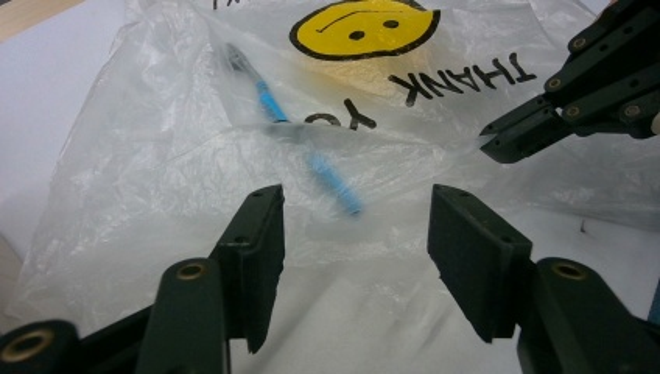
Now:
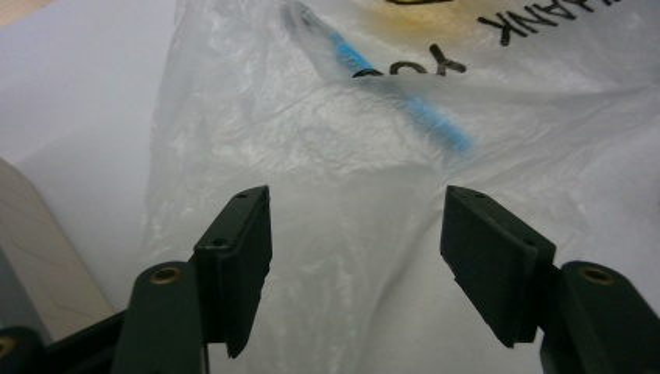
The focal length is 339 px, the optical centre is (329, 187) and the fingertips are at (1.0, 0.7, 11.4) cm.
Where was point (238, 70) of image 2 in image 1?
[164, 109]
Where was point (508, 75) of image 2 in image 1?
[412, 133]
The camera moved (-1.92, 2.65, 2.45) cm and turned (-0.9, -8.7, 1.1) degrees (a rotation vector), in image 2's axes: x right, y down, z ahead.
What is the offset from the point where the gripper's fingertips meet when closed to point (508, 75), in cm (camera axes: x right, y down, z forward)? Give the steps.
Same point in image 1: (412, 133)
Lens distortion: small
With the camera's turn undone = (412, 133) rotated by (0.9, 8.7, -1.1) degrees = (468, 122)
Disparity in y = 122 - 75 = 47 px
Pixels from centre = 122 - 187 = -65 px
Depth = (focal length * move down - pixels from centre * move ahead) / disparity = (339 * 2.65 - (-65) * 2.45) / 47 = (898.35 - (-159.25)) / 47 = 1057.6 / 47 = 22.5 cm
Right of the camera = (x - centre x) * depth / focal length = (508 - 329) * 22.5 / 339 = 11.9 cm
Down from the camera = (y - centre y) * depth / focal length = (75 - 187) * 22.5 / 339 = -7.4 cm
Offset = (right, down, depth) - fingertips = (11.9, -7.4, 22.5) - (1.0, 0.7, 11.4) = (10.9, -8.1, 11.1) cm
Is that point where the fingertips would close? no
